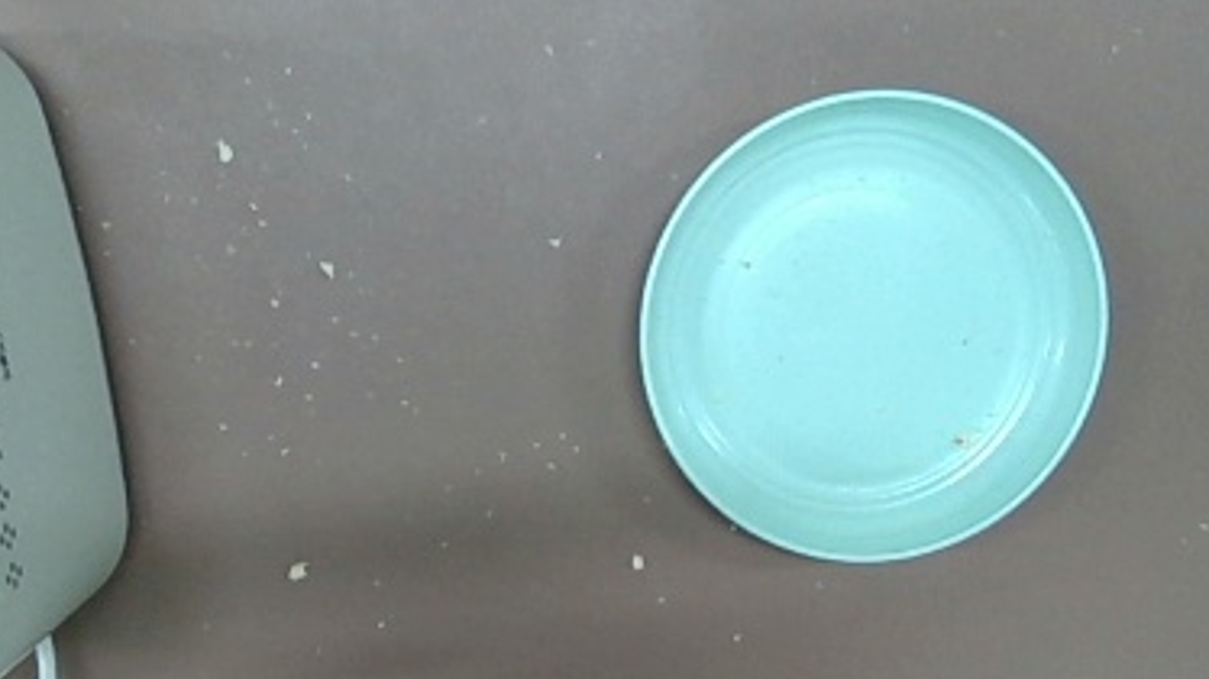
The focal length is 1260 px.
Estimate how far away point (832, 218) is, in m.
0.536
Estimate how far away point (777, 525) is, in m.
0.546
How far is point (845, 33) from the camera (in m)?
0.530
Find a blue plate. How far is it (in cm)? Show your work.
Location: (871, 341)
Edge pixels: (705, 495), (1043, 157)
Apparent span = sqrt((1043 - 705)^2 + (495 - 157)^2) = 478 px
Actual span ≈ 19.9 cm
Distance = focal length * actual span / apparent span = 1260 * 19.9 / 478 = 52.5 cm
